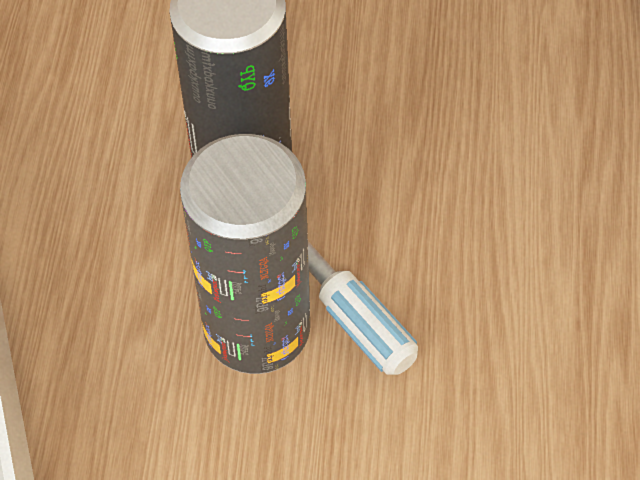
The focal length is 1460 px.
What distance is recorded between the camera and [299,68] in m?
0.813

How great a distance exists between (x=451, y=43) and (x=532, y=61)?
0.152 feet

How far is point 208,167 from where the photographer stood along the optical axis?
61.7cm

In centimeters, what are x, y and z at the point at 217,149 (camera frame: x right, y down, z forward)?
(-4.4, -3.8, 62.1)

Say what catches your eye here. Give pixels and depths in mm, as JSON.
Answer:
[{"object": "screwdriver", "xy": [363, 317], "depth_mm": 707}]

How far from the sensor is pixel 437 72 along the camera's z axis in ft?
2.660

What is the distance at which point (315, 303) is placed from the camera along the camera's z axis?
0.735 meters

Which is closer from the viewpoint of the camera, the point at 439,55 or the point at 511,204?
the point at 511,204

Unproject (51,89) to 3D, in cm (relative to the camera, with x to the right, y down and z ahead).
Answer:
(-14.8, -8.3, 80.7)

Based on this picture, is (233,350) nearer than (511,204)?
Yes

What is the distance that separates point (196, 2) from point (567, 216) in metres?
0.230

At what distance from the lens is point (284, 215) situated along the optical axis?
0.606 metres

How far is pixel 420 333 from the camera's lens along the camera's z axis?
0.725 m

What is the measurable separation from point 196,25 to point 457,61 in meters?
0.206

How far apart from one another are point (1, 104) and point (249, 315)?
0.229 m

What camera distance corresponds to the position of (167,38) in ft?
2.708

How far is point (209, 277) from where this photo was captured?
0.641 m

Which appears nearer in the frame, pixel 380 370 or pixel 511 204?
pixel 380 370
